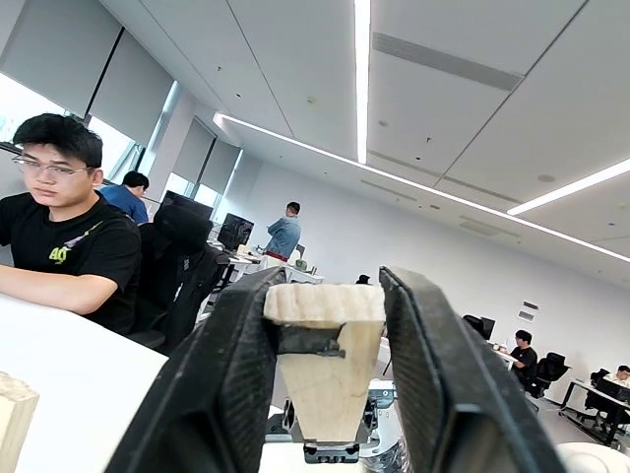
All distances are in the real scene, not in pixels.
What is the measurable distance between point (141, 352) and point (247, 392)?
2.694 ft

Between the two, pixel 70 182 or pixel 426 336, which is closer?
pixel 426 336

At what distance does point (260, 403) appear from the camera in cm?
7.2

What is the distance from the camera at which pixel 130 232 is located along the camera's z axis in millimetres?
995

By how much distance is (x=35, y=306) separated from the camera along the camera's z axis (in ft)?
2.457

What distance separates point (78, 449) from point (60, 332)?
382 millimetres

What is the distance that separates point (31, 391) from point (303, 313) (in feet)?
0.777

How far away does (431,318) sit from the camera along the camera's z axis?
0.217 feet

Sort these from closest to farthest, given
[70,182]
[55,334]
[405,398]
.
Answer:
[405,398] → [55,334] → [70,182]

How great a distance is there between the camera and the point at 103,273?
881 mm

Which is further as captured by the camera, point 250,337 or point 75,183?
point 75,183

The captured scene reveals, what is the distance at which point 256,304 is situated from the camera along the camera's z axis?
7.4 cm

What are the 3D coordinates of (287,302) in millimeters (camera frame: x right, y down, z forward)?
(-10, 12, 76)

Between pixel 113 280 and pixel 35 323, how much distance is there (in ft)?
0.778

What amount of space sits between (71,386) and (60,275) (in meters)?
0.428

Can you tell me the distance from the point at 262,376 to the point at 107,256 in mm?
1058

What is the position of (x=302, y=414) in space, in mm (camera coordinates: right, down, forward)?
(-9, 61, 116)

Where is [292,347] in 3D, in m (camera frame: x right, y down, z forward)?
(-0.009, 0.025, 0.081)

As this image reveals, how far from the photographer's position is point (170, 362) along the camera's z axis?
0.059 meters

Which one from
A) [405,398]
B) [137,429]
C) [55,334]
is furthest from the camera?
[55,334]

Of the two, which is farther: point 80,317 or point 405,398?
point 80,317

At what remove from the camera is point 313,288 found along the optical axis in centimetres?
7.8

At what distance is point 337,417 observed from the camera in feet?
0.384
